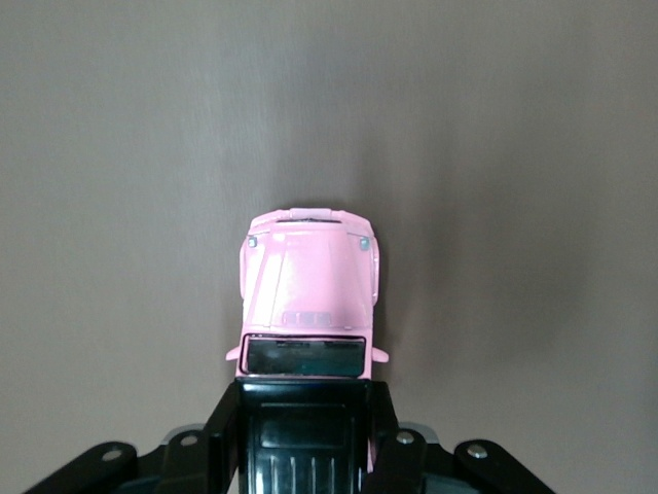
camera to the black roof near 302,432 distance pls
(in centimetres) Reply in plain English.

The estimated depth of the black roof near 302,432 from the camera is 12.8 centimetres.

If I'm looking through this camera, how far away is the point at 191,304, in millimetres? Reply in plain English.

From the lens, the point at 191,304 is about 166 millimetres away.

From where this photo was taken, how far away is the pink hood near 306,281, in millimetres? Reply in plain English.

Seen from the camera, the pink hood near 306,281 lies at a depth of 140 millimetres.

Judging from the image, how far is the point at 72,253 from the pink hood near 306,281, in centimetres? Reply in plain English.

Taking depth into account, the point at 72,253 and the pink hood near 306,281 are 10.2 centimetres apart.

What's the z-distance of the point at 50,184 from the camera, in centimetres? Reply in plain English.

Along the camera's viewing axis, the point at 50,184 is 16.0 centimetres out.

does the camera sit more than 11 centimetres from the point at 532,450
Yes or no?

Yes

